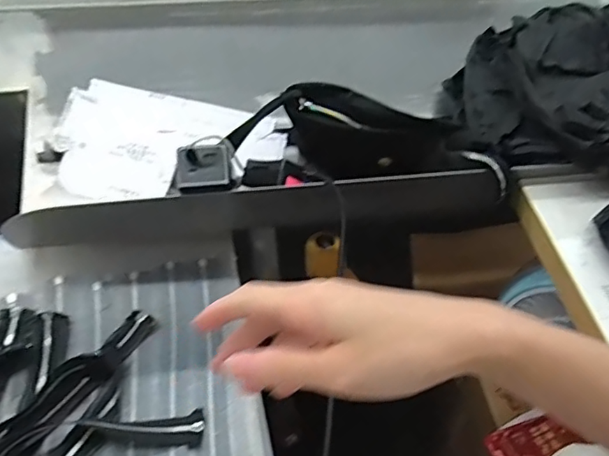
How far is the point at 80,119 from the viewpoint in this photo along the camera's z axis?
0.763 metres

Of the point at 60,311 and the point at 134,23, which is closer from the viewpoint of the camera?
the point at 60,311

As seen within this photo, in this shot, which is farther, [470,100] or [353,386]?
[470,100]

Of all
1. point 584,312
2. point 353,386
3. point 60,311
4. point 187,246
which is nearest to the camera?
point 353,386

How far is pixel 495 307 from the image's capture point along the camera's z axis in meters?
0.259

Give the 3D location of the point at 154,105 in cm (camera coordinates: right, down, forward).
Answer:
(-19.7, -16.2, 76.8)

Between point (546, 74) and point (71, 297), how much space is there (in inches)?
24.38

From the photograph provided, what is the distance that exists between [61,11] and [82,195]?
0.963 ft

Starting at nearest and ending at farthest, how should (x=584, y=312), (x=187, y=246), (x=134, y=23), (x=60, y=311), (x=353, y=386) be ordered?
(x=353, y=386), (x=584, y=312), (x=60, y=311), (x=187, y=246), (x=134, y=23)

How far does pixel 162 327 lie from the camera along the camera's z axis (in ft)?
2.077

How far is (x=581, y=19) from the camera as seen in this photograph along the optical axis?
2.265 ft

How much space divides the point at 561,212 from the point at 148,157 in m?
0.512

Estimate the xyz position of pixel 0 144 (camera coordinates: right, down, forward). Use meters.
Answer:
(-0.455, -0.123, 0.887)

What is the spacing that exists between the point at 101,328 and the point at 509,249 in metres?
0.721

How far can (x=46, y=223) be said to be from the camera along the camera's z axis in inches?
27.54

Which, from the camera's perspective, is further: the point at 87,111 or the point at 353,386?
the point at 87,111

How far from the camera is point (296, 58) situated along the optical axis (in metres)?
0.805

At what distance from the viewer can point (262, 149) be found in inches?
29.56

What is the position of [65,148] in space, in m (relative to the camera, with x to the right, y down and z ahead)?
(-0.303, -0.101, 0.746)

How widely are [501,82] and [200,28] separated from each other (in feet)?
1.435

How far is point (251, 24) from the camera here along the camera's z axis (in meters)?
0.829

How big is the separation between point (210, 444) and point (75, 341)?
20.8 cm

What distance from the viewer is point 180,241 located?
72.4 cm
